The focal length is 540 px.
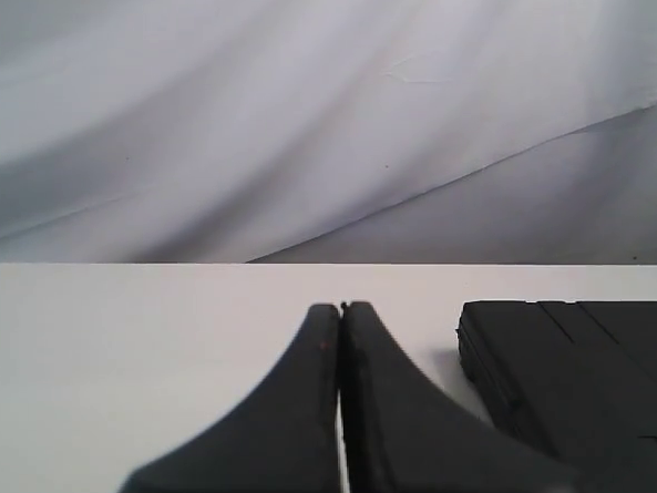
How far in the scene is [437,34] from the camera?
0.860m

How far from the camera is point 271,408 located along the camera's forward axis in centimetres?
7.6

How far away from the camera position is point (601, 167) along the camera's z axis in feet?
3.161

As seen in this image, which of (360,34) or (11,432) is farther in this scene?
(360,34)

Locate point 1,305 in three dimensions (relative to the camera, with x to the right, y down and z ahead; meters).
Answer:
(-0.349, 0.062, 0.598)

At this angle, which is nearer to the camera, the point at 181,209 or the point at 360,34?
the point at 360,34

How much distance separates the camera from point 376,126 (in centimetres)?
90.2

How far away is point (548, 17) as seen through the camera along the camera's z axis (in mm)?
858

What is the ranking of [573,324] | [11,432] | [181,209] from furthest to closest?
[181,209] > [573,324] > [11,432]

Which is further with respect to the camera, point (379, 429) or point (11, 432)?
point (11, 432)

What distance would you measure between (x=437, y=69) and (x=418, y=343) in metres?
0.517

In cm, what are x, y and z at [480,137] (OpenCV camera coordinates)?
(26.0, -18.6, 92.6)

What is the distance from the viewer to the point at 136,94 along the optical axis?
85.6 cm

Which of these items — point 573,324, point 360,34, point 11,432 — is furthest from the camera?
point 360,34

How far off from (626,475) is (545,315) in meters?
0.187

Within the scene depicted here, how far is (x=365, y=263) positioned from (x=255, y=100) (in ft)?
1.152

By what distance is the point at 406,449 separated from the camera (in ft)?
0.210

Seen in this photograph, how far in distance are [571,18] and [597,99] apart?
0.144 meters

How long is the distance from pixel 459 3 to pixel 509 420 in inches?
26.67

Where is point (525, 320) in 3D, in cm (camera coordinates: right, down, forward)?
(17.3, 6.5, 48.4)

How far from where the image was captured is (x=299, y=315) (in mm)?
593

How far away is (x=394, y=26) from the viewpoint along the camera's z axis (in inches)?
33.50

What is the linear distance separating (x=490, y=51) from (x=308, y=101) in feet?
1.005
